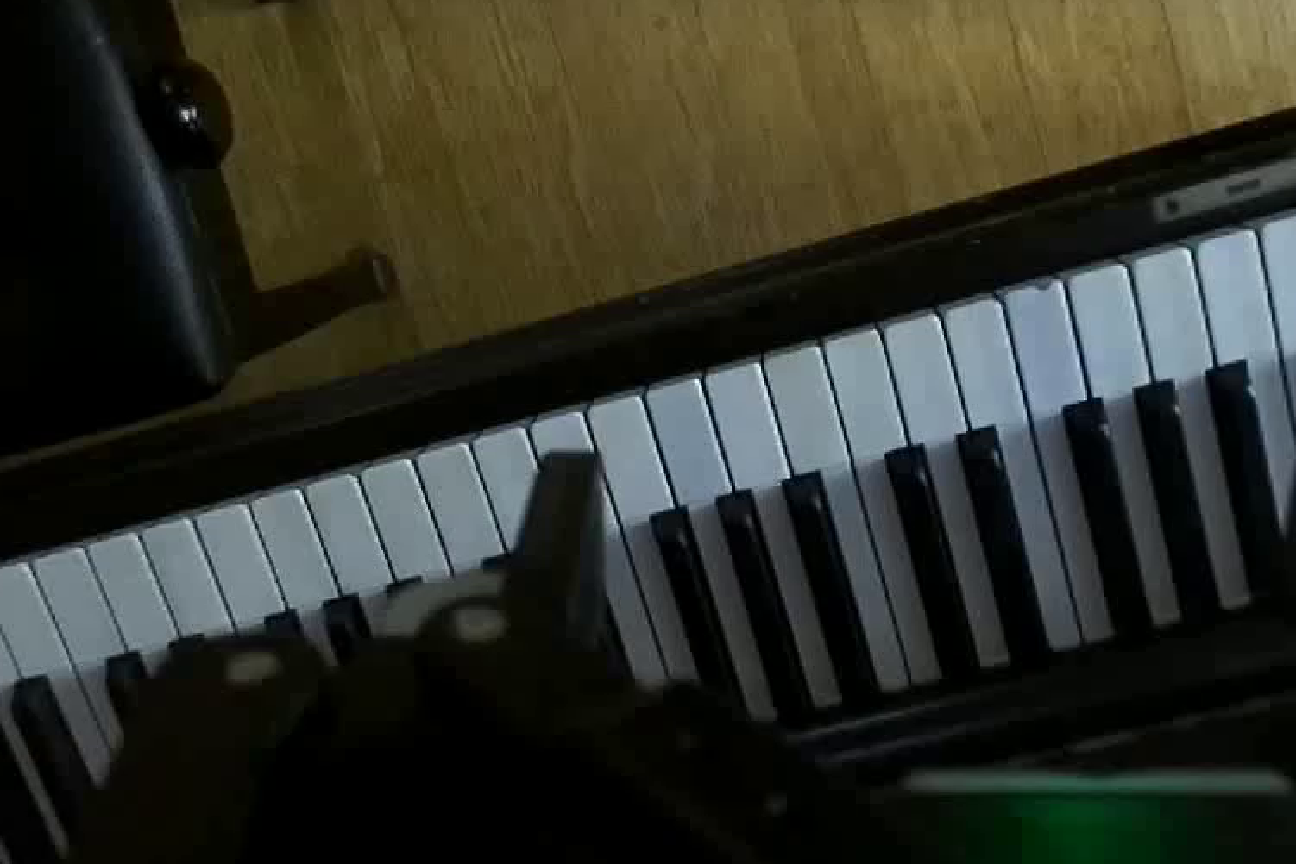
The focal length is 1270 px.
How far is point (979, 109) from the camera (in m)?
1.156
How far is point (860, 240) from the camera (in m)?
0.538
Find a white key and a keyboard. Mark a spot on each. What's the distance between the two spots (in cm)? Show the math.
White key: at (1177, 338), depth ≈ 47.0 cm
Keyboard: at (955, 425), depth ≈ 48.0 cm
Gap across the image ≈ 8.7 cm
Depth gap = 48.0 - 47.0 = 1.0 cm
Total distance = √(gap across the image² + depth gap²) = √(8.7² + 1.0²) = 8.8 cm
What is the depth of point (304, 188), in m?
1.214
